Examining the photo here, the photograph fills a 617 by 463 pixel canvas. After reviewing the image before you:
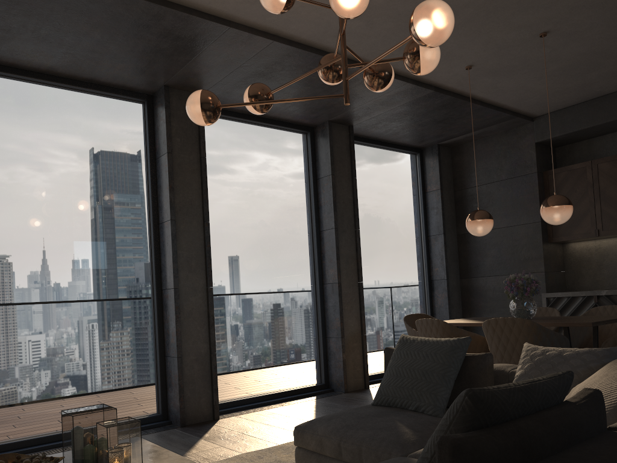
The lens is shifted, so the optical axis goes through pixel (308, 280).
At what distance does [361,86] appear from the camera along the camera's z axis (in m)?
5.00

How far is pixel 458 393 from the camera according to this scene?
2983 millimetres

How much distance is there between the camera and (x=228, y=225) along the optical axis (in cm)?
536

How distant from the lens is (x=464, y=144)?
713 cm

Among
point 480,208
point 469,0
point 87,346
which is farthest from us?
point 480,208

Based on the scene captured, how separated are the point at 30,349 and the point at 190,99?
2.55m

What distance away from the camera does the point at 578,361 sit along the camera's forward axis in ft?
8.23

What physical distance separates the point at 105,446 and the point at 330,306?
3.82 metres

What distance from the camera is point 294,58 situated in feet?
14.2

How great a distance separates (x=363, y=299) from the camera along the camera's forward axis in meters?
6.05

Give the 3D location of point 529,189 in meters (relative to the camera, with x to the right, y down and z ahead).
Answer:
(2.67, -1.10, 6.44)

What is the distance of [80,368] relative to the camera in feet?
14.4

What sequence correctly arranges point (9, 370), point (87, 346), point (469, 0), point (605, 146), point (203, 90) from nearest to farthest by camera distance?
point (203, 90) < point (469, 0) < point (9, 370) < point (87, 346) < point (605, 146)

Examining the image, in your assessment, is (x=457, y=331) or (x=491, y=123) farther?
(x=491, y=123)

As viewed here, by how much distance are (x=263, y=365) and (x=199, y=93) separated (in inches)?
129

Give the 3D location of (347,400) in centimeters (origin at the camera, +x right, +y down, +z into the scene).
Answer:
(40, 121, 540)

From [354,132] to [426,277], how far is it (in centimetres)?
218

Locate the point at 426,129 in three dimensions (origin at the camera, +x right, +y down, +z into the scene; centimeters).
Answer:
(143, -182, 645)

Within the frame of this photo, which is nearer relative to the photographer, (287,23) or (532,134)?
(287,23)

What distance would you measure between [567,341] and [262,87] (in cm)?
265

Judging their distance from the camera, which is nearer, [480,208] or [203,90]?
[203,90]

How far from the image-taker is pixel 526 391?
1496 mm

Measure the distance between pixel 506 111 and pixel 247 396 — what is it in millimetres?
4243
